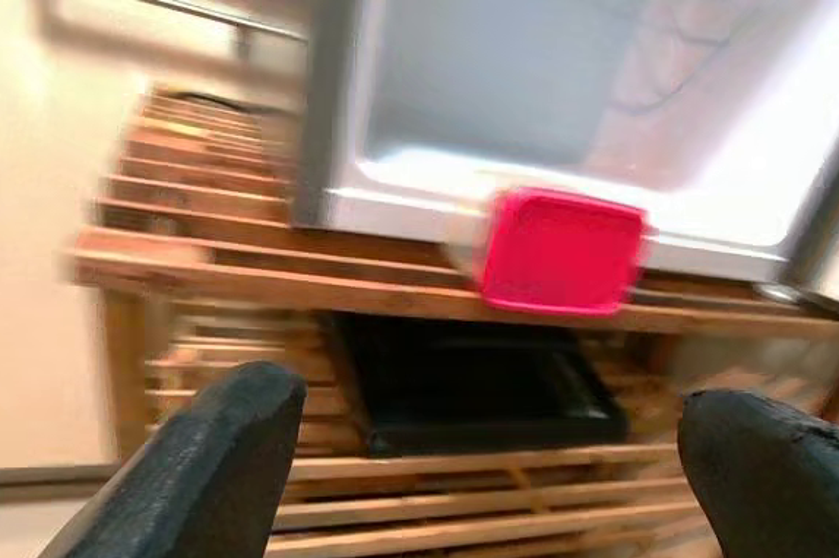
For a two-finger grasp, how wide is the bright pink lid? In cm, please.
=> about 6.2 cm
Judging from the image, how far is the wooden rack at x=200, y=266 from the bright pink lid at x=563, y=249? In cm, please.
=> about 17.2 cm
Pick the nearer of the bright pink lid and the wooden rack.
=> the wooden rack
